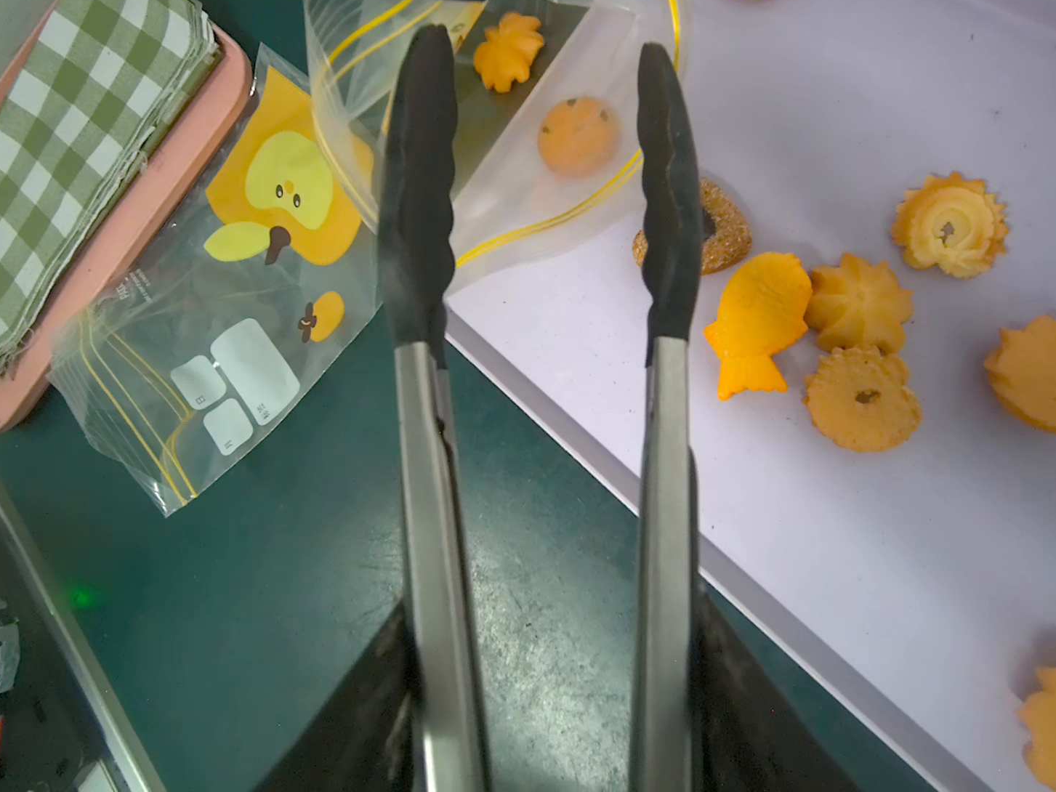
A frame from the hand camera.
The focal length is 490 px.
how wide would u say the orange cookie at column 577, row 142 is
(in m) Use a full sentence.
Side to side, the width of the orange cookie at column 577, row 142 is about 0.042 m.

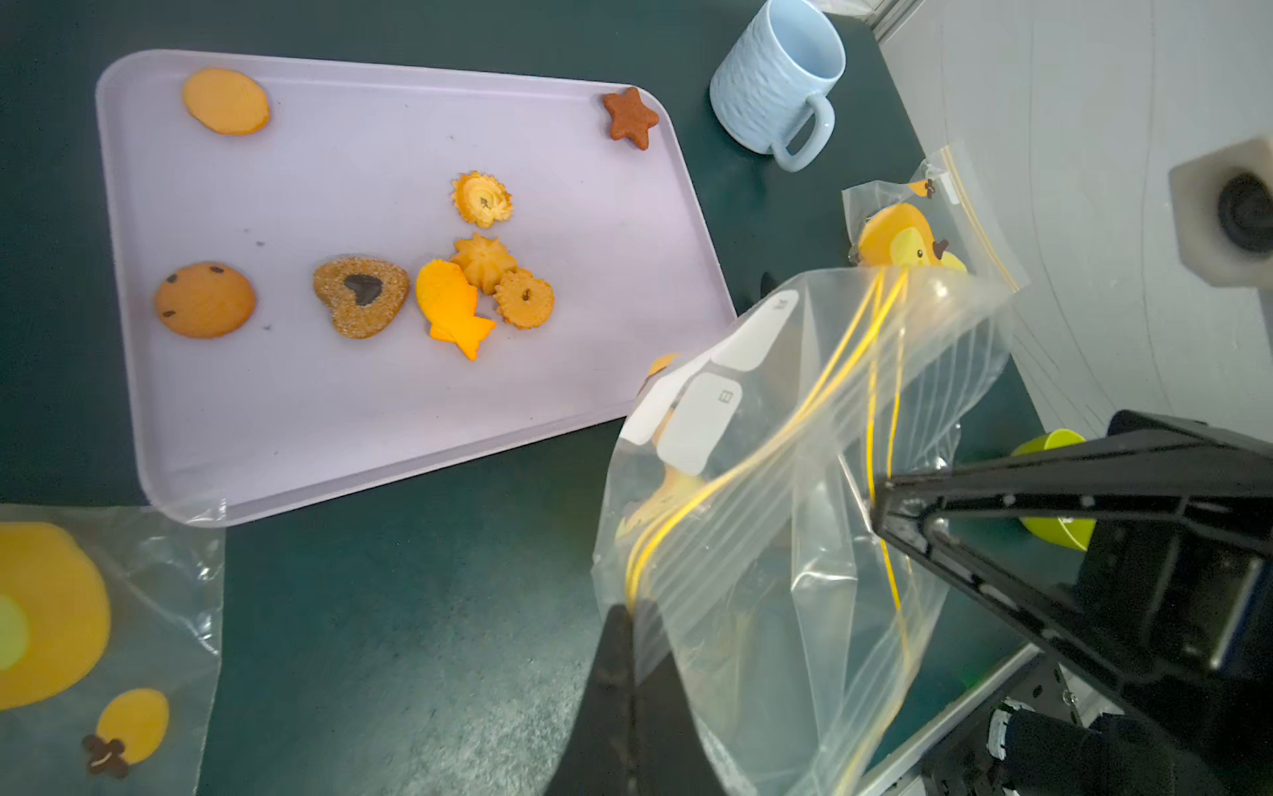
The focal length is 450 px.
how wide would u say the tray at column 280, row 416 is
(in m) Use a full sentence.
Side to side, the width of the tray at column 280, row 416 is about 0.271 m.

